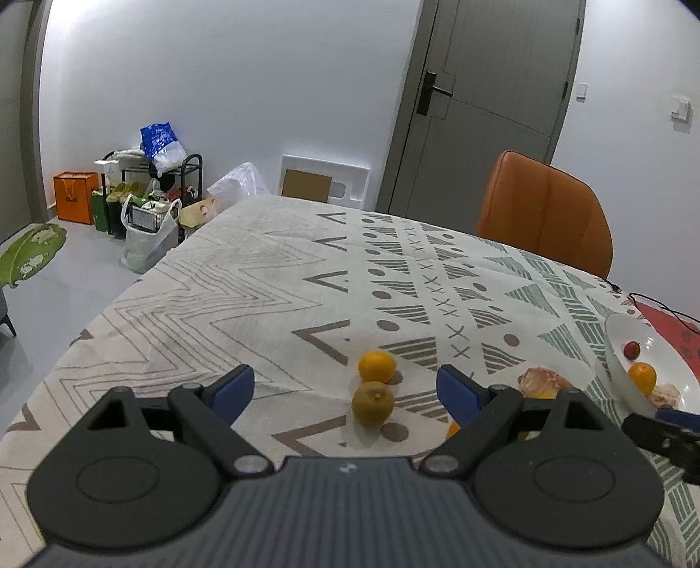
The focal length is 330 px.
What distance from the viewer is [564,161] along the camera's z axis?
4.350 ft

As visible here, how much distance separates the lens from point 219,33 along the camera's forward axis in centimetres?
119.5

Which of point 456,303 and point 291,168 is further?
point 291,168

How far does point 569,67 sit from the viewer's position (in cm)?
112.8

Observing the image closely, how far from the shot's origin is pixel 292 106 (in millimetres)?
1435

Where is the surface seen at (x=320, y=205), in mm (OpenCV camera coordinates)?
(-42, -134, 490)

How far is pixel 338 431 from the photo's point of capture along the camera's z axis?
7.22 inches

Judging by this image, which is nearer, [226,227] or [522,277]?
[226,227]

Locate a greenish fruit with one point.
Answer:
(372,402)

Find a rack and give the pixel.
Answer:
(148,192)

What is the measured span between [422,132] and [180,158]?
1.272 metres

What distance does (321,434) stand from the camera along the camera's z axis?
180mm

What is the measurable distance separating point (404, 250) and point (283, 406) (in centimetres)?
27.2

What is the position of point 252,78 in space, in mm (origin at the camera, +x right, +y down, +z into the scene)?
(-486, -1089, 1350)

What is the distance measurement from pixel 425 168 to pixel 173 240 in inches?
53.18

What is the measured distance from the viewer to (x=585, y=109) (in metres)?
1.104

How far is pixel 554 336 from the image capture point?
30.3 centimetres

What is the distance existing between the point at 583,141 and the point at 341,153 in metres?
1.253

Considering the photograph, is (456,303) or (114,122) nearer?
(456,303)
